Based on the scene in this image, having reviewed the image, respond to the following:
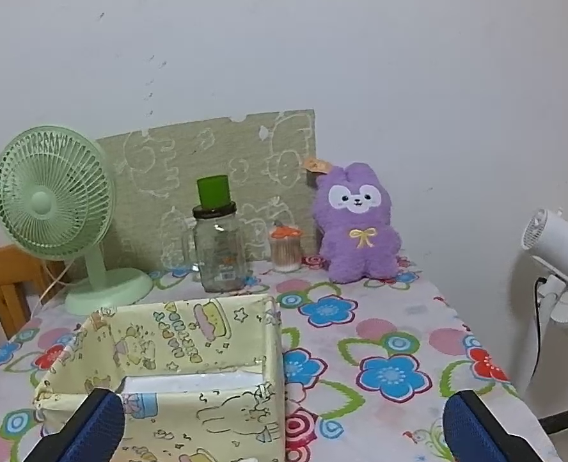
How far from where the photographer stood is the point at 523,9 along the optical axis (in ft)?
2.111

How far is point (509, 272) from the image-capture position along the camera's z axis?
80.2 centimetres

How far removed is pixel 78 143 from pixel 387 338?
1.643ft

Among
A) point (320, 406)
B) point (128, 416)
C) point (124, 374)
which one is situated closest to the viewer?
point (128, 416)

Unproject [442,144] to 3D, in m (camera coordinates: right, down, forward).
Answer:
(0.313, -0.178, 0.728)

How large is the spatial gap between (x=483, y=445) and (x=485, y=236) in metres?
0.806

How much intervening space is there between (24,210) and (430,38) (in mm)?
772

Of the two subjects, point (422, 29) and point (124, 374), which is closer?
point (124, 374)

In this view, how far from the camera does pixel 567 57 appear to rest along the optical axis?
2.198 ft

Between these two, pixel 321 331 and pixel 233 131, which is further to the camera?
pixel 233 131

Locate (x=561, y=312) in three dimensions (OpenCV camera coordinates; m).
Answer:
(0.549, 0.142, 0.626)

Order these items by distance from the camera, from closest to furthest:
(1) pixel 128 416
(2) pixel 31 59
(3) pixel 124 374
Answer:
(1) pixel 128 416 < (3) pixel 124 374 < (2) pixel 31 59

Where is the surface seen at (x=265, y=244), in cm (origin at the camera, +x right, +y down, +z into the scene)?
(-3.7, 2.7, 77.5)

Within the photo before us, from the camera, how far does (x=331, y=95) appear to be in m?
0.702

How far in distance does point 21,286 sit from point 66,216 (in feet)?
1.341

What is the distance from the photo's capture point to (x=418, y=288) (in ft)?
1.925

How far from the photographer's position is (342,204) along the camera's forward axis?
65.5 cm

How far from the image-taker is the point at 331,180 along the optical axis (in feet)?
2.278

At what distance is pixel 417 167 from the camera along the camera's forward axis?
0.740 metres

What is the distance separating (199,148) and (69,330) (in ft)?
1.314

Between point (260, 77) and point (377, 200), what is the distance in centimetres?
30.9

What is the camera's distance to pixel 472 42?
2.198ft

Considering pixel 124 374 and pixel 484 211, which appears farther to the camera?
pixel 484 211
